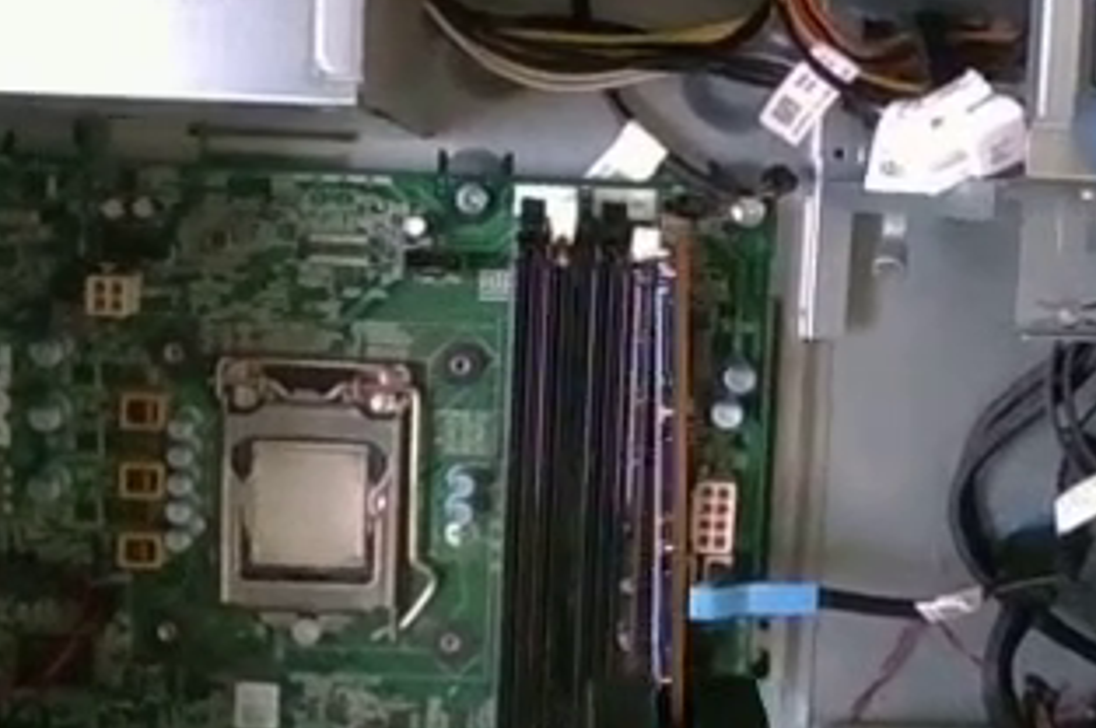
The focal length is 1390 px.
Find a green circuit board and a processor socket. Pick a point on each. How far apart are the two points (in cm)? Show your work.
Green circuit board: at (197, 400), depth ≈ 36.1 cm
Processor socket: at (316, 498), depth ≈ 36.1 cm
Difference across the image ≈ 4.0 cm
Depth difference = 36.1 - 36.1 = 0.0 cm
Total distance = √(difference across the image² + depth difference²) = √(4.0² + 0.0²) = 4.0 cm
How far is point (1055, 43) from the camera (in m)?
0.211
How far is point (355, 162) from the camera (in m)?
0.363
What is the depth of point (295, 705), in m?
0.371
